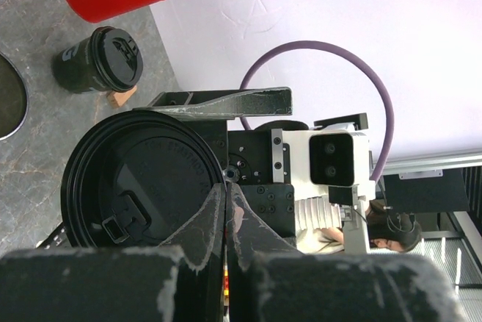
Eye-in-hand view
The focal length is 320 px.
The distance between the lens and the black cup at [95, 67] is 40.4 cm.
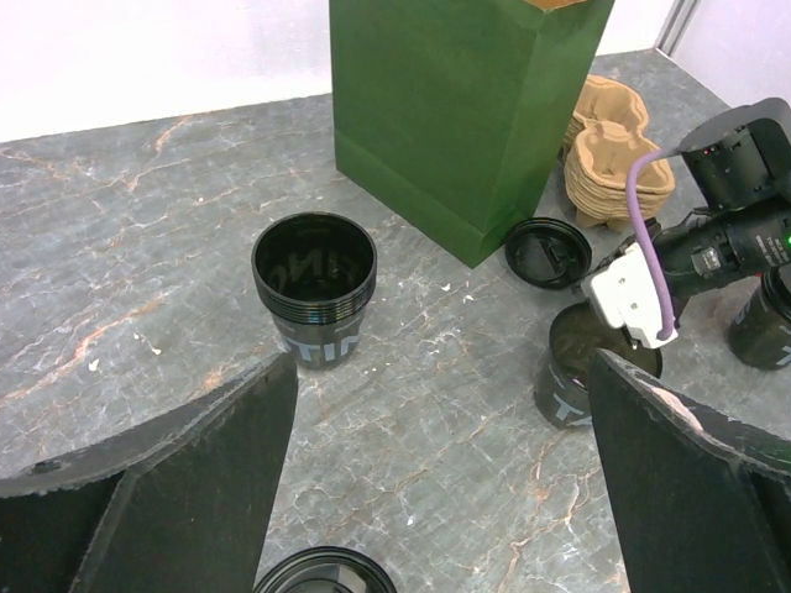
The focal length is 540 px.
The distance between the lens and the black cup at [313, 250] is 43.2 cm.
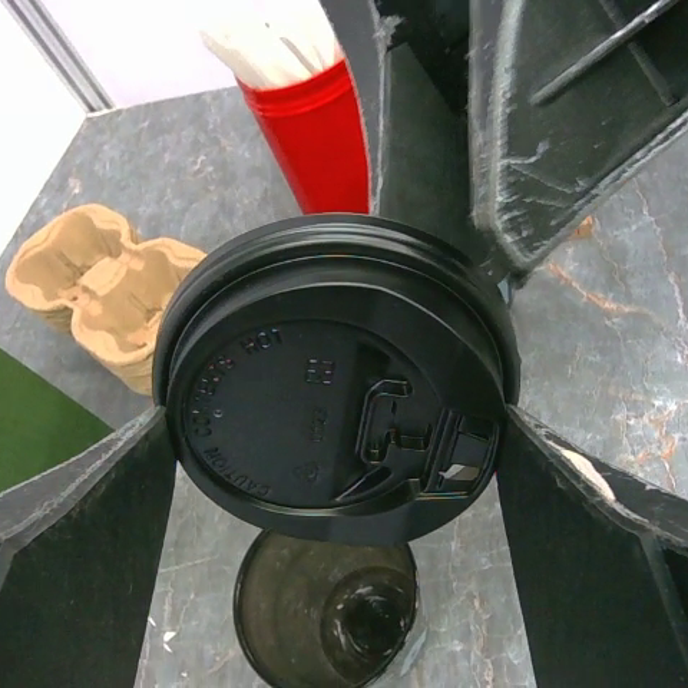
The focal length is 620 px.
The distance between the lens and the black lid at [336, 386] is 13.7 cm.
